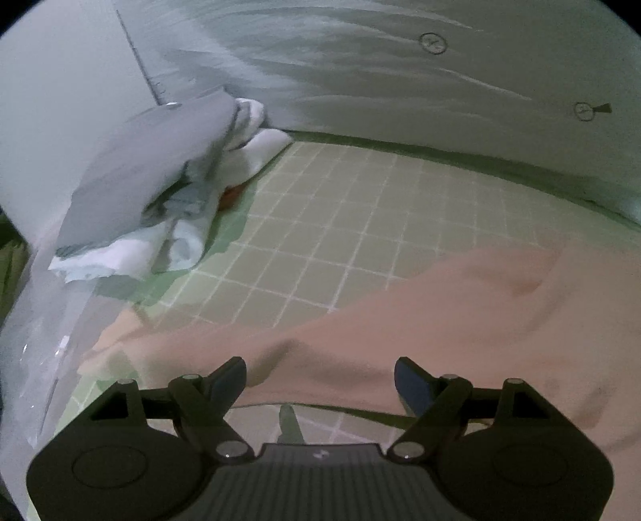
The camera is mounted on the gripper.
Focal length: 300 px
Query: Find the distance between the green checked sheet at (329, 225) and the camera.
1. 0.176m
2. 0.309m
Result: 2.
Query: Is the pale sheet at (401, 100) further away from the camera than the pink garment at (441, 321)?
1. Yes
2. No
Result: 1.
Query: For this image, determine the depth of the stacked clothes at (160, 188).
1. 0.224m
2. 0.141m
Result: 1.
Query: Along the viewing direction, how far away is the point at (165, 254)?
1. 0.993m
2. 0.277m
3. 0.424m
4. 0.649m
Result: 2.
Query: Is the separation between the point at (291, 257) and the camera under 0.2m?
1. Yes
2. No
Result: 2.
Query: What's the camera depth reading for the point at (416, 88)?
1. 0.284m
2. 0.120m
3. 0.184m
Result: 1.
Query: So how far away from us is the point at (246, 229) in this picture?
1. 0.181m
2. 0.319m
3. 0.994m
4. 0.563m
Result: 2.
